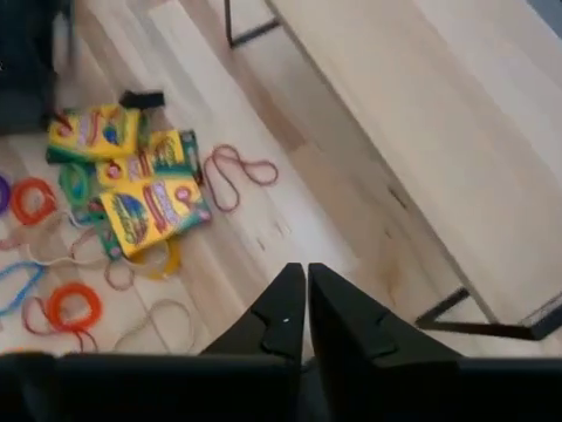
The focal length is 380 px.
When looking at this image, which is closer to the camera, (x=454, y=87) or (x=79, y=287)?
(x=454, y=87)

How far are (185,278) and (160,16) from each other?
338 mm

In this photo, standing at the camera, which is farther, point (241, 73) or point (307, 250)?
point (241, 73)

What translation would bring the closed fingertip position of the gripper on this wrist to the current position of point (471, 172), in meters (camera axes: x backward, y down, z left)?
(-0.184, -0.048, -0.137)

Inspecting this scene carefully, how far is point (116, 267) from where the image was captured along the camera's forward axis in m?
0.401

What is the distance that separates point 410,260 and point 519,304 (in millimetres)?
157

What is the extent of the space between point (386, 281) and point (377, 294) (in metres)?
0.018

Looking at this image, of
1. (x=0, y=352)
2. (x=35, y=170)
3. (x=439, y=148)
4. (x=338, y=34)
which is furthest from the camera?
(x=35, y=170)

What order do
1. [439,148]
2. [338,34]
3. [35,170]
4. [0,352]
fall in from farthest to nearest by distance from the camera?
[35,170] → [0,352] → [338,34] → [439,148]

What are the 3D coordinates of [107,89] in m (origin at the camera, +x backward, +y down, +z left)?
(-0.456, -0.147, 0.212)

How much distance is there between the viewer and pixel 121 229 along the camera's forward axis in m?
0.382

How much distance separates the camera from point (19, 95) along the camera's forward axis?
1.457 feet

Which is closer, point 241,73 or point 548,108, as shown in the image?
point 548,108

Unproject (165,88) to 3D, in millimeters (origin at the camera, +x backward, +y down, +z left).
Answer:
(-462, -150, 141)

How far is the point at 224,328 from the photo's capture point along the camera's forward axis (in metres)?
0.394

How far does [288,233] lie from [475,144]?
0.205 metres

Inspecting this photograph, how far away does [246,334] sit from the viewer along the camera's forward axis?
2.55 inches

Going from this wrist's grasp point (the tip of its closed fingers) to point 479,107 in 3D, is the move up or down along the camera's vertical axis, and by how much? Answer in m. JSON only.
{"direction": "up", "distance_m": 0.102}

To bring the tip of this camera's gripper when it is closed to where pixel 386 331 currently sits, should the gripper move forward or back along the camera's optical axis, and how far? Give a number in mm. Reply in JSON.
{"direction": "back", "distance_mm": 43}

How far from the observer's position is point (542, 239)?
0.283 metres

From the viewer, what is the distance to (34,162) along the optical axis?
426 millimetres

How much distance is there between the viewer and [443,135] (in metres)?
0.301

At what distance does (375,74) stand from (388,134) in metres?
0.054

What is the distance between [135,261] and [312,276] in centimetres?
35.0

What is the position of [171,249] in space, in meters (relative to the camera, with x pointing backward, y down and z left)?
(-0.409, 0.041, 0.119)

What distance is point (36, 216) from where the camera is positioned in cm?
40.8

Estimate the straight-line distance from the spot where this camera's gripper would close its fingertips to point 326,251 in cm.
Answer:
31.6
